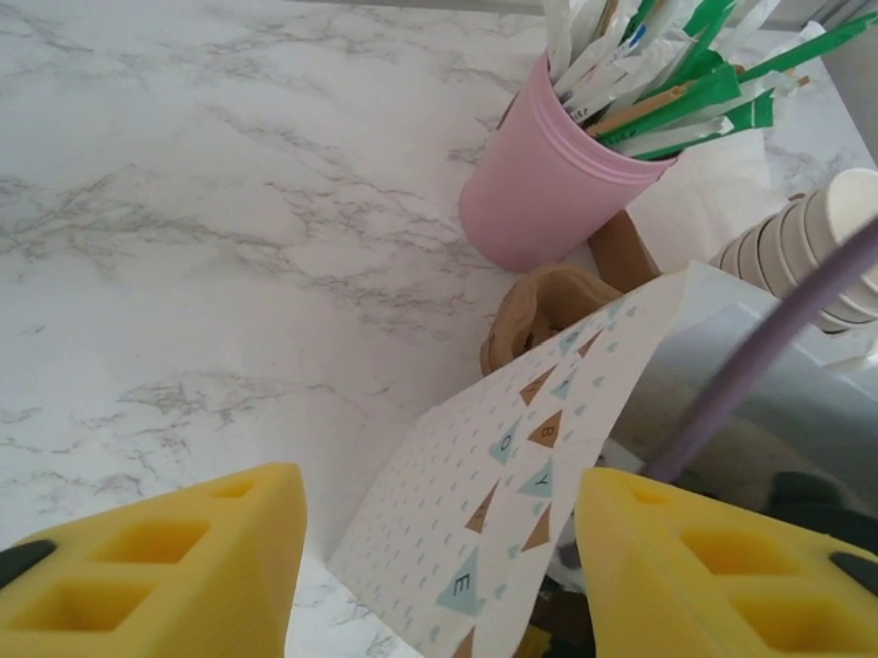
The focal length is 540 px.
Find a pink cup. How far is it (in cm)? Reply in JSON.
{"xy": [546, 185], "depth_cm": 34.5}
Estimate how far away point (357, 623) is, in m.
0.329
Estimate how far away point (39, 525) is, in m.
0.299
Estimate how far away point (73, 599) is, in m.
0.058
